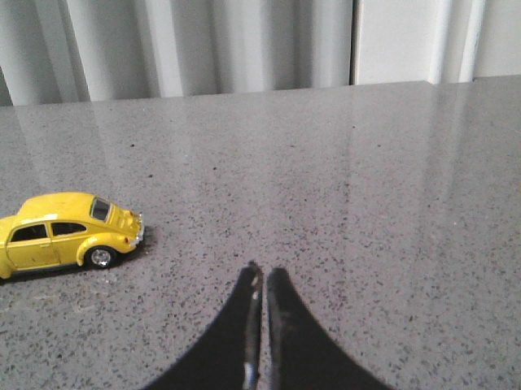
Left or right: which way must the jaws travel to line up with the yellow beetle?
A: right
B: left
B: left

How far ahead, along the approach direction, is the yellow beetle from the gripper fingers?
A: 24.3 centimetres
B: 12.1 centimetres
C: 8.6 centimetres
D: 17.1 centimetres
B: 12.1 centimetres

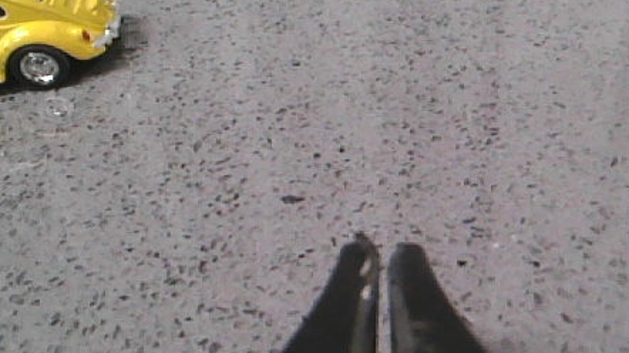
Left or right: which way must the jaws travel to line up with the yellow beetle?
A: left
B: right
A: left

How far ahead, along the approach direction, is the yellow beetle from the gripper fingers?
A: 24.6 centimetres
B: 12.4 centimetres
B: 12.4 centimetres

